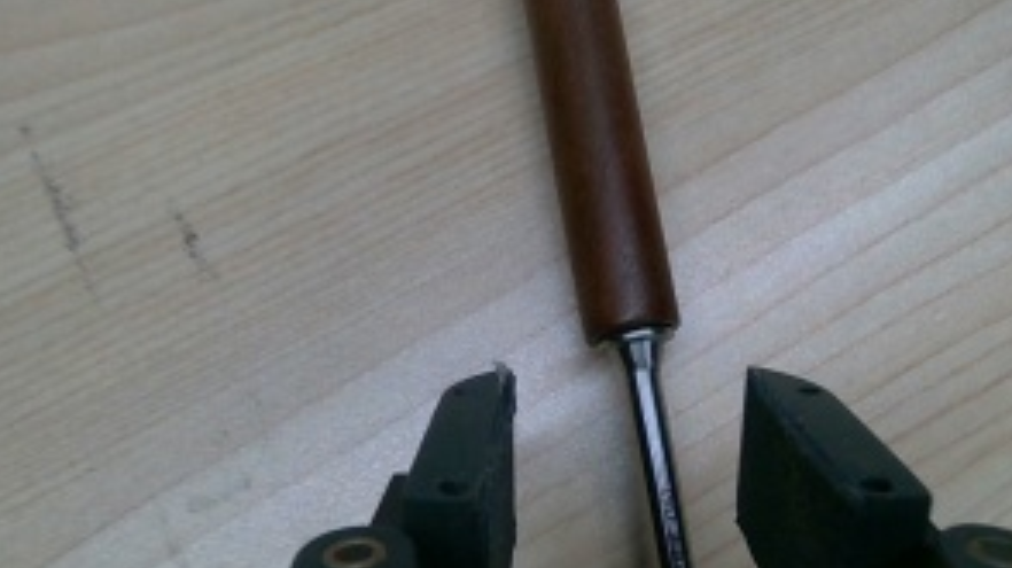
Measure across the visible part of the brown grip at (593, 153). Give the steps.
Actual size ≈ 1.6 cm
Endpoints: (554, 161), (642, 144)
Size in the image = √((642 − 554)² + (161 − 144)²) = 90 px
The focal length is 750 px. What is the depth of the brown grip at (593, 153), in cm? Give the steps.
Distance from the camera = focal length × actual size / size in the image = 750 × 1.6 / 90 = 13.3 cm
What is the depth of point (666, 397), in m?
0.142
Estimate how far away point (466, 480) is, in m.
0.076
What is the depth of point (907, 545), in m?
0.072
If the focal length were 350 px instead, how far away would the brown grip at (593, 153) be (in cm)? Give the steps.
Distance from the camera = focal length × actual size / size in the image = 350 × 1.6 / 90 = 6.2 cm
